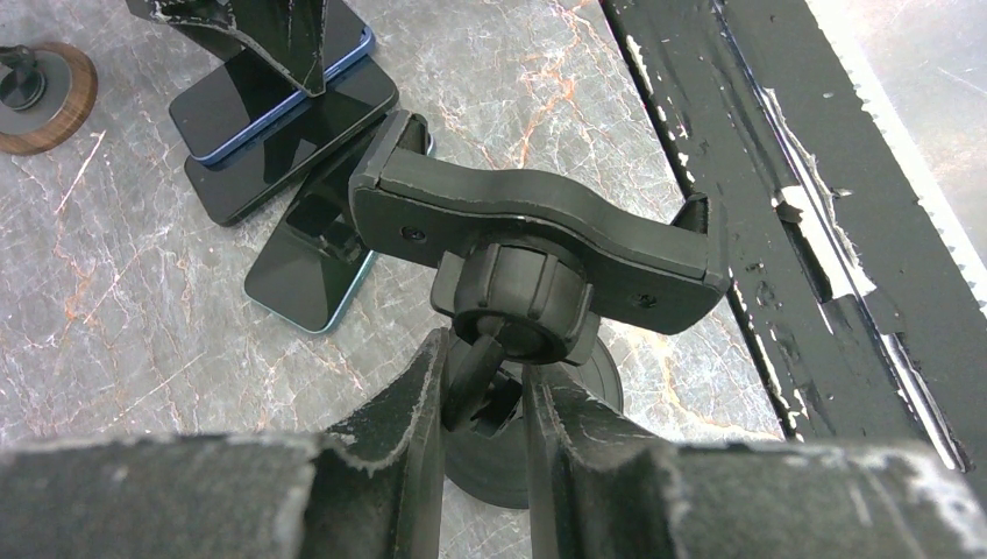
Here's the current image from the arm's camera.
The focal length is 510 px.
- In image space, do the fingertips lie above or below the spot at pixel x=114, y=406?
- In the photo, the fingertips are above the spot at pixel x=114, y=406.
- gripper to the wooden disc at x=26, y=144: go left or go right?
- Left!
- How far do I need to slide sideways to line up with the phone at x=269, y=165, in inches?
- Should be 5.8 inches to the left.
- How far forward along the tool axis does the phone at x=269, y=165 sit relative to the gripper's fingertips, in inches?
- About 7.3 inches, forward only.
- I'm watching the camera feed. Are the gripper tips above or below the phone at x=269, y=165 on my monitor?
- In the image, the gripper tips are below the phone at x=269, y=165.
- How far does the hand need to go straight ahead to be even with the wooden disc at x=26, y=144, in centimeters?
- It's 23.1 centimeters.
